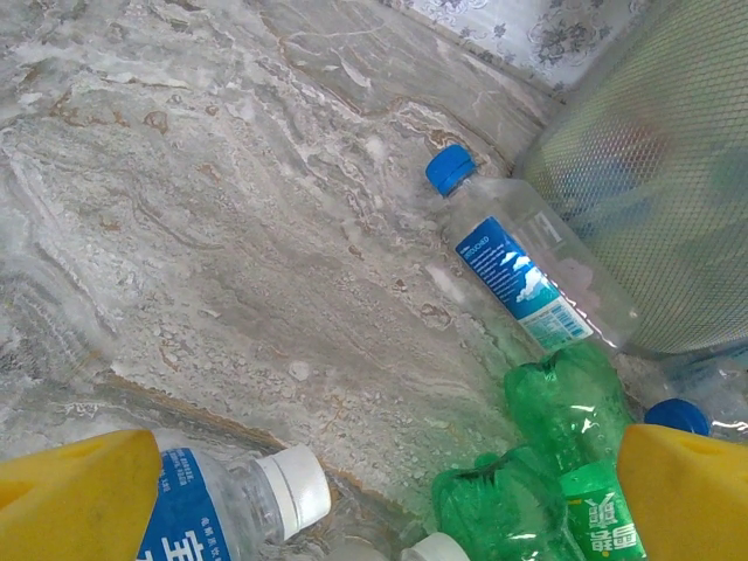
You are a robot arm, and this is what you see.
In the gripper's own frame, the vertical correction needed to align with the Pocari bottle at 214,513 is 0.06 meters down.
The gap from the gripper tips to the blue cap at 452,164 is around 0.23 meters.
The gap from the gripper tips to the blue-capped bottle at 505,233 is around 0.20 meters.
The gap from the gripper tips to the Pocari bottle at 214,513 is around 0.08 meters.
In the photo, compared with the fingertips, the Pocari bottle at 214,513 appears lower.
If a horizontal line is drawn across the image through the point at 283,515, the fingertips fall above it.
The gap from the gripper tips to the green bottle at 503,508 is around 0.13 meters.
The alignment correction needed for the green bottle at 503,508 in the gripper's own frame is 0.05 meters right and 0.10 meters down.
